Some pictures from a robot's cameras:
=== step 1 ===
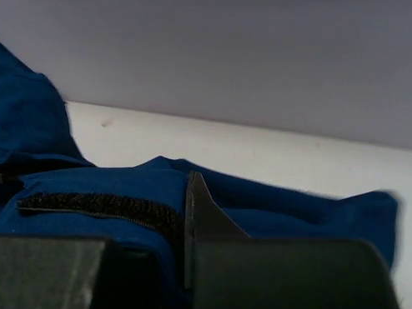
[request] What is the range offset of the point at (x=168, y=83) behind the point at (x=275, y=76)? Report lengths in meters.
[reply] 0.11m
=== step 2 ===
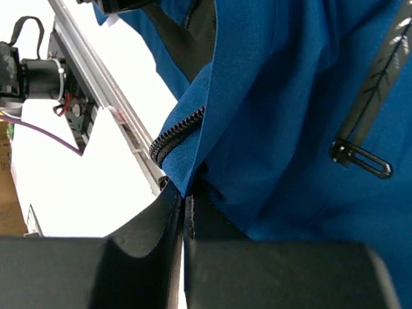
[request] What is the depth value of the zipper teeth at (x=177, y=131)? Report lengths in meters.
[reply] 0.13m
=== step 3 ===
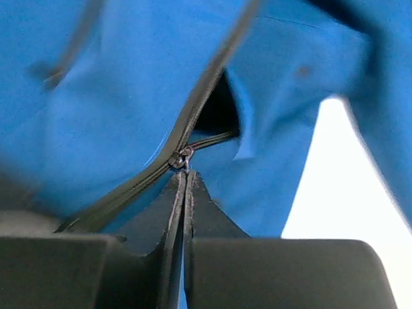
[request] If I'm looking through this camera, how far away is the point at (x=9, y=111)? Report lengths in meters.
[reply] 0.27m
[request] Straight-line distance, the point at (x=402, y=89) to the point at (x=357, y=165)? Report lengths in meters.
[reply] 0.11m
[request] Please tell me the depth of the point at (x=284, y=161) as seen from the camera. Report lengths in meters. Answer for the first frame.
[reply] 0.67m
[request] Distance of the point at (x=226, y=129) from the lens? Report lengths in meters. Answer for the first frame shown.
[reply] 0.74m
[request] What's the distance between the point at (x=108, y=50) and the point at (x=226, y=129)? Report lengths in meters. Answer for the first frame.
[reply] 0.30m
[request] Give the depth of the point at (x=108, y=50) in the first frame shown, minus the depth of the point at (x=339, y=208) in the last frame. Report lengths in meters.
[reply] 0.24m
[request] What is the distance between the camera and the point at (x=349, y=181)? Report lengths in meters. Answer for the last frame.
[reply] 0.43m
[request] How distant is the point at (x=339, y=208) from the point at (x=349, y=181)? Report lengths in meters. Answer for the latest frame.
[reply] 0.04m
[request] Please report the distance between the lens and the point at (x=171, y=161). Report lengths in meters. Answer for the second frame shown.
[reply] 0.13m
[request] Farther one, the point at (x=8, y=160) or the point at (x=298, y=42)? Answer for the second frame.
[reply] the point at (x=8, y=160)
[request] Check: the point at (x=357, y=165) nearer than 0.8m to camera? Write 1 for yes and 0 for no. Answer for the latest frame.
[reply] 1
